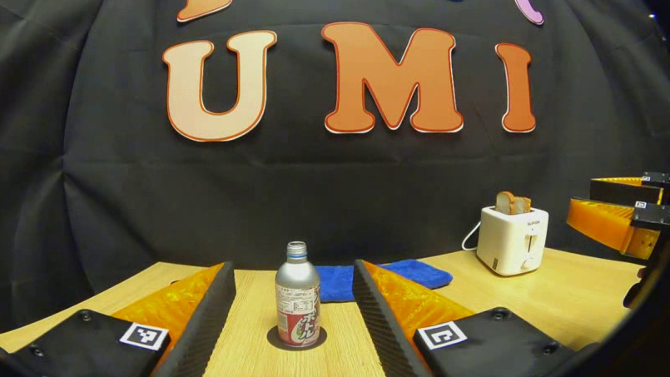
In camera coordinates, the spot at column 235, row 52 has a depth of 548 mm.
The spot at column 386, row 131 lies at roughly 613 mm from the camera.
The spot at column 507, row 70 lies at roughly 614 mm from the camera.
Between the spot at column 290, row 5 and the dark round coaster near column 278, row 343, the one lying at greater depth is the spot at column 290, row 5.
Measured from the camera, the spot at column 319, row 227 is 629 mm away.
